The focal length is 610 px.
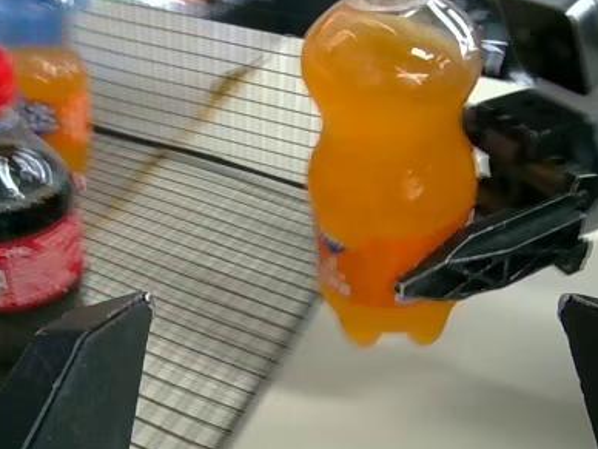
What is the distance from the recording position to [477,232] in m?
0.216

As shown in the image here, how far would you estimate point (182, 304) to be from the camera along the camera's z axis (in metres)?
0.343

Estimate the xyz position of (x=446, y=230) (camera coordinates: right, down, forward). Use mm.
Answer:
(52, 2, 218)

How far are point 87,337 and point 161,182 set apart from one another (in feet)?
1.231

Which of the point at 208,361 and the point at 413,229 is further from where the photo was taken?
the point at 208,361

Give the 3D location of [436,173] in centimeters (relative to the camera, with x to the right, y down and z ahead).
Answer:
(4.7, -1.7, 20.9)

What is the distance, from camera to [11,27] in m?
0.369

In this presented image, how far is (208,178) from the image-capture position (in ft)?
1.491

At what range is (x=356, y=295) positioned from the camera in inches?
9.92

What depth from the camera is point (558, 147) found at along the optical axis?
0.237m

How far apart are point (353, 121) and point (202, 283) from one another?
0.186 m

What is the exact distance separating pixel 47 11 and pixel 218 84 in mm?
227

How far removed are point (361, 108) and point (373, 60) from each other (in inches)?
0.61

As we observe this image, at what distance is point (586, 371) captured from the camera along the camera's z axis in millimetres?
94

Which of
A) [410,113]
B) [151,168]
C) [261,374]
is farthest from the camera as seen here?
[151,168]

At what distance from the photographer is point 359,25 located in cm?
19.4
